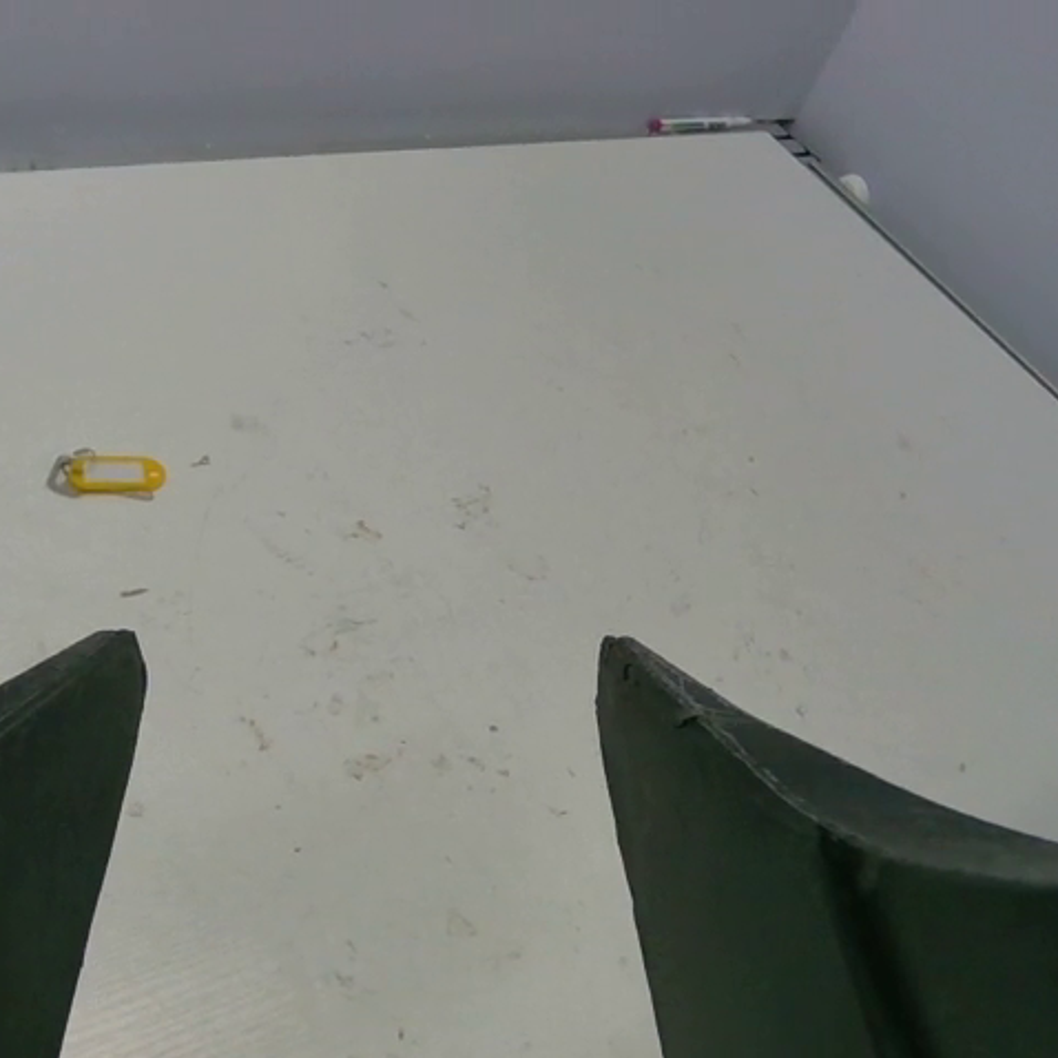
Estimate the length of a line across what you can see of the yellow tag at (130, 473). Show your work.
Actual size ~ 5.3 cm
Endpoints: (63, 473), (167, 473)
Size in pixels = 167 - 63 = 104 px
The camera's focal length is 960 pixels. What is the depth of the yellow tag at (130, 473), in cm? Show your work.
Distance = focal length * actual size / size in pixels = 960 * 5.3 / 104 = 48.9 cm
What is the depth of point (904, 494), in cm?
62.7
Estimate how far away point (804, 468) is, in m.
0.623
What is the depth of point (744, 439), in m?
0.627
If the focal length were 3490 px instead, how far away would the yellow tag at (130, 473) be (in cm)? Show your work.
Distance = focal length * actual size / size in pixels = 3490 * 5.3 / 104 = 177.9 cm
